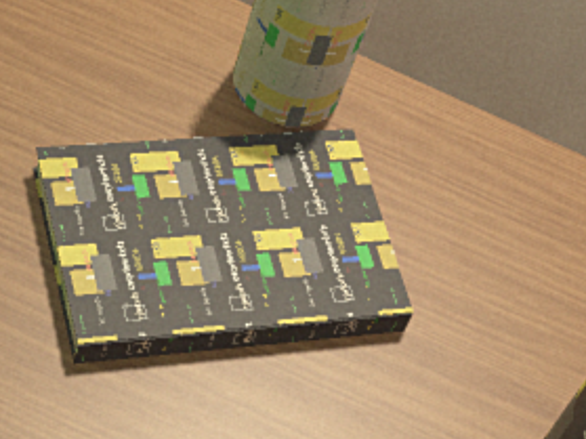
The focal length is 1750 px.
The image puts the spot at pixel (124, 288) at a depth of 36in.
The spot at pixel (110, 13) lies at a distance from the spot at pixel (555, 91) of about 23in.
The spot at pixel (555, 91) appears at a camera distance of 61in.
